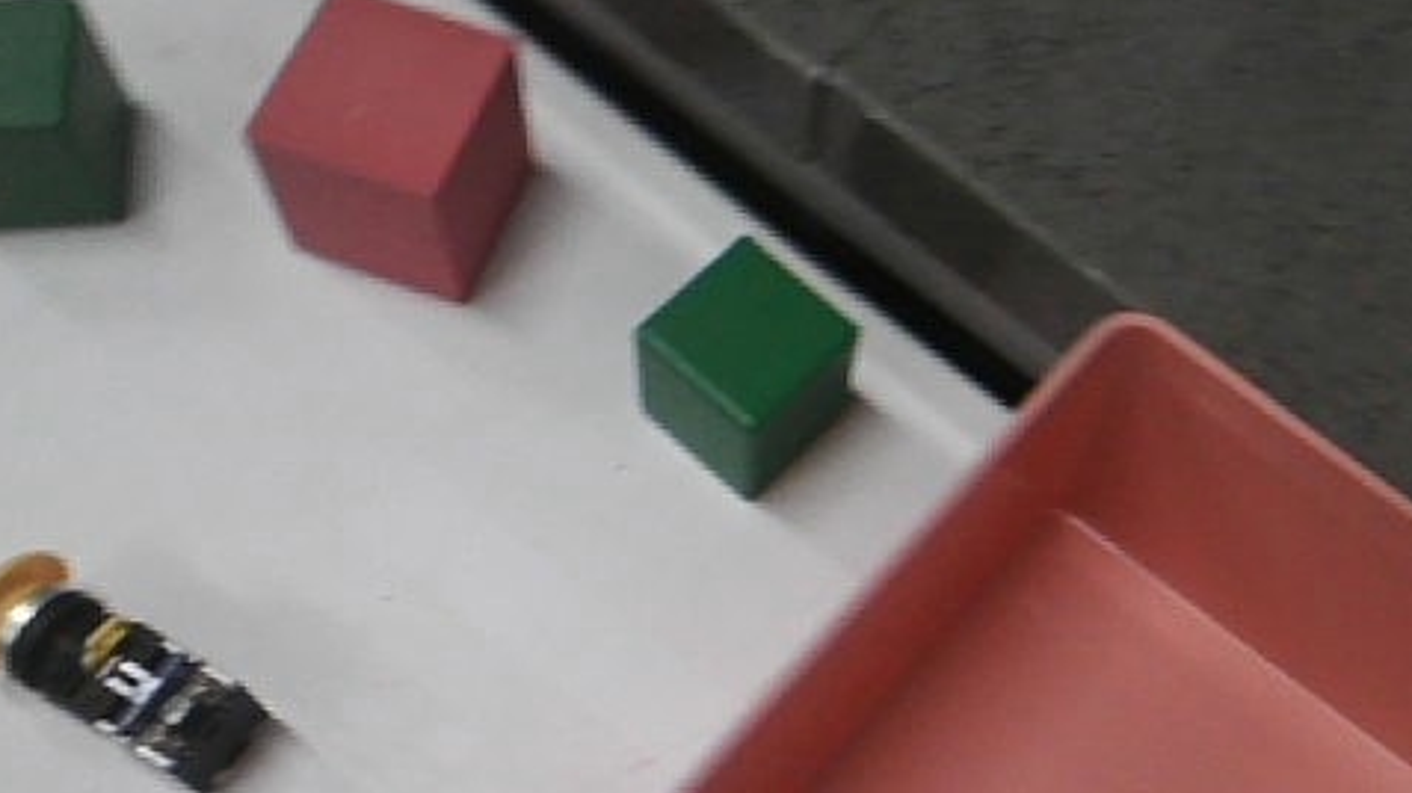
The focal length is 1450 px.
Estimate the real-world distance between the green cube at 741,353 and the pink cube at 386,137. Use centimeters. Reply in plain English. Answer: The 3D distance between the green cube at 741,353 and the pink cube at 386,137 comes to 12.0 cm.
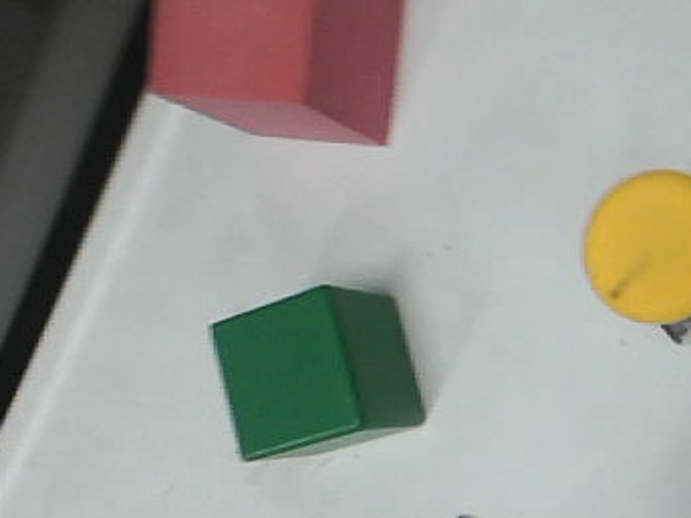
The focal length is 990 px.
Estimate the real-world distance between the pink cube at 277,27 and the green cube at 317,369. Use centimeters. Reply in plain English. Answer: The 3D distance between the pink cube at 277,27 and the green cube at 317,369 comes to 10.7 cm.
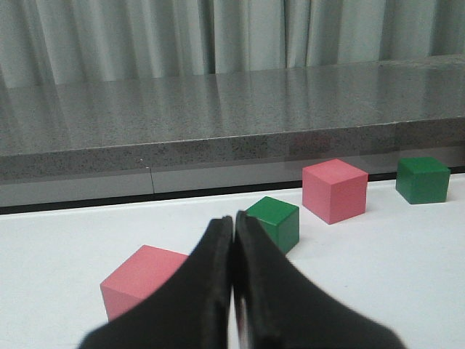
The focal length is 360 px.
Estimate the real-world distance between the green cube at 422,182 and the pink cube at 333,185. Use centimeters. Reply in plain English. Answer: The 3D distance between the green cube at 422,182 and the pink cube at 333,185 comes to 13.5 cm.
